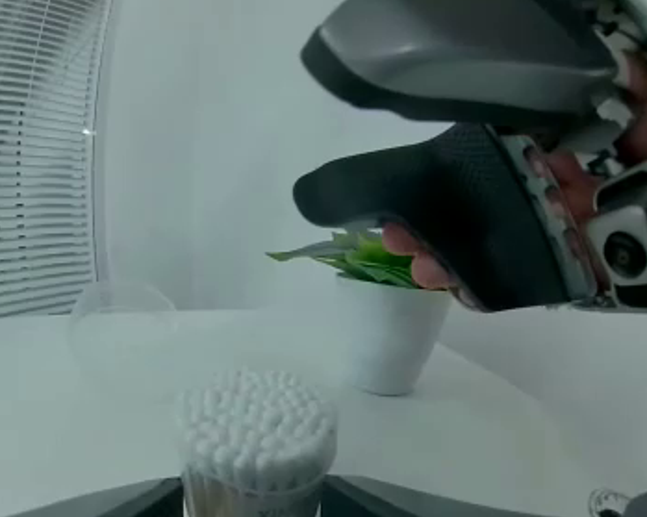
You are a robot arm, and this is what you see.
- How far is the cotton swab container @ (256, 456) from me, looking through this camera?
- 5.8 cm.
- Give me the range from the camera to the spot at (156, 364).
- 24.2 cm, roughly.
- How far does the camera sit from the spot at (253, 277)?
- Depth: 70.9 cm.
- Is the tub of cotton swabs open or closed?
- It is open, with the swab tips exposed.
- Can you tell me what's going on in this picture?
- A hand holds a dark gripper device over a white table with a potted green plant, a tub of cotton swabs and a clear round plastic piece near a window with blinds.
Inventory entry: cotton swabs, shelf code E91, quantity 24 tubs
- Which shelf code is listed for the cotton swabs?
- E91
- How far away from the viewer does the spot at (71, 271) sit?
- The camera is 51.9 cm from the spot at (71, 271).
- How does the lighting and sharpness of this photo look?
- The photo is dim and slightly soft, with a cool greenish tint.
